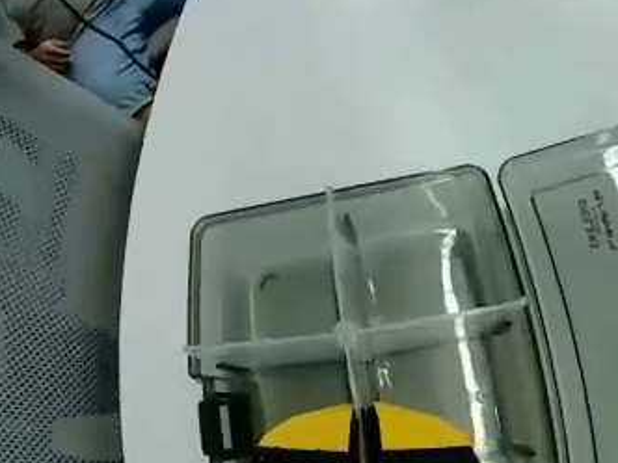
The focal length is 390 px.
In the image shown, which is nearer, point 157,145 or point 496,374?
point 496,374

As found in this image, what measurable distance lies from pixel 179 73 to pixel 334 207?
21.7cm

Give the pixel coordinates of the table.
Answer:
[507,21]

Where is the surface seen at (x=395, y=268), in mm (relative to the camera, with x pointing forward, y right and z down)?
(171, 38, 17)

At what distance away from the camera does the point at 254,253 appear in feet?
0.55

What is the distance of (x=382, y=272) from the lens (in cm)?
17.2

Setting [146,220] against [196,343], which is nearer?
[196,343]

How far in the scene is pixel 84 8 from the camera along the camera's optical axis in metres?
0.84

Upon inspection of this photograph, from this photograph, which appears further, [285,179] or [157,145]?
[157,145]

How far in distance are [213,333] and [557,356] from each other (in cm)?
12.1

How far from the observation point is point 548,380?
0.318ft

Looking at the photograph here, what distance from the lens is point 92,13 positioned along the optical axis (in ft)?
2.76

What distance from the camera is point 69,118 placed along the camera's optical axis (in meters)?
0.24

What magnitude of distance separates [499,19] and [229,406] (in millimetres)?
289

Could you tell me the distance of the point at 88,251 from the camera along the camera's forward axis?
0.23m

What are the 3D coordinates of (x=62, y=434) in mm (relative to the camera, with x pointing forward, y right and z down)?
(181, -154, 122)

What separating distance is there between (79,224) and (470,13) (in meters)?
0.31

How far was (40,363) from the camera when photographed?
0.19 m

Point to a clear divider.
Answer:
(354, 337)
